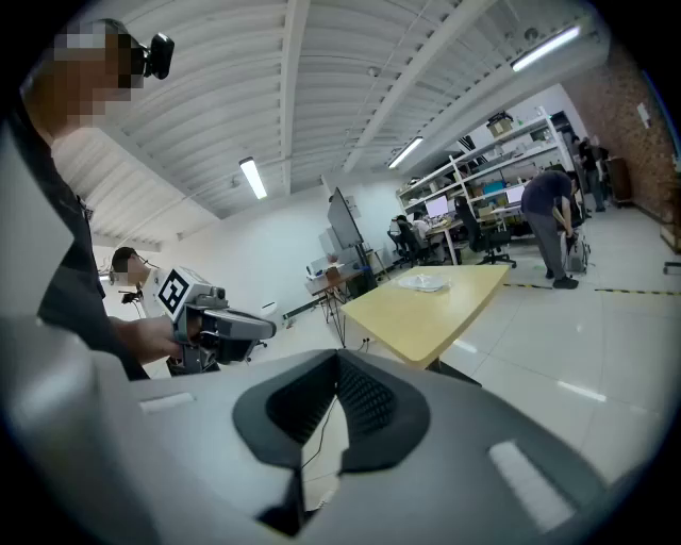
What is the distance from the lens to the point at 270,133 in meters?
1.730

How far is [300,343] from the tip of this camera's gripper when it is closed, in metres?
2.416

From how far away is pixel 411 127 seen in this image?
2656mm

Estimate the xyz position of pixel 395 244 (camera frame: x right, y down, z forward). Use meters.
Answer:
(1.506, -0.658, 4.120)

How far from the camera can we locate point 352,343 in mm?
1735

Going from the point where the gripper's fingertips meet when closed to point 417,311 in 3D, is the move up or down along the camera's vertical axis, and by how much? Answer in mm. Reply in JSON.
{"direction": "down", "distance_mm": 100}

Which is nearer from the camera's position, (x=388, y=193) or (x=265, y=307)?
(x=265, y=307)

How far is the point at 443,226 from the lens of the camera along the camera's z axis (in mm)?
2550

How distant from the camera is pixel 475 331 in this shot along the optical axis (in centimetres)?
107.4

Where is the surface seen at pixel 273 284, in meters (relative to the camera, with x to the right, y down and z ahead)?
(-1.402, 0.342, 3.331)

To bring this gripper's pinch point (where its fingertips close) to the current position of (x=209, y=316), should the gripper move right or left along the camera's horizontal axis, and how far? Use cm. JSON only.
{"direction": "left", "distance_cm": 17.8}

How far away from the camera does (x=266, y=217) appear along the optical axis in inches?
131.93

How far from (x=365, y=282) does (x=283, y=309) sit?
1857mm

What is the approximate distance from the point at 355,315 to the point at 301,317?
2.739m

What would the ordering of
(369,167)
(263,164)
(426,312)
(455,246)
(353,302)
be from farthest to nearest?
(369,167)
(455,246)
(263,164)
(353,302)
(426,312)

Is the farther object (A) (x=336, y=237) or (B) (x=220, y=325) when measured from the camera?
(A) (x=336, y=237)

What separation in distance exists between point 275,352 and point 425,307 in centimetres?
231.3

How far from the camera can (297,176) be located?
10.517ft

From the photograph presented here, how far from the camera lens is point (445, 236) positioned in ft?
9.683

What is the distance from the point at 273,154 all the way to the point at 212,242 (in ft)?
7.456

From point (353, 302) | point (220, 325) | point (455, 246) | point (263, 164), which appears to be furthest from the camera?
point (455, 246)

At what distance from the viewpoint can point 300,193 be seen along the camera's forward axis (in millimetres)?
3597

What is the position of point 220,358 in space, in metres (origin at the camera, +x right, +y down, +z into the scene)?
(-0.202, 0.153, 0.218)

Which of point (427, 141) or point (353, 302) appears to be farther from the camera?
point (427, 141)

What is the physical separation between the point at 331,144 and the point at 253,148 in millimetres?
1419

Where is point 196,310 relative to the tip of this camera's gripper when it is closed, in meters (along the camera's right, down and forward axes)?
(-0.198, 0.007, 0.076)

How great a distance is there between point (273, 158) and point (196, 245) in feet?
8.268
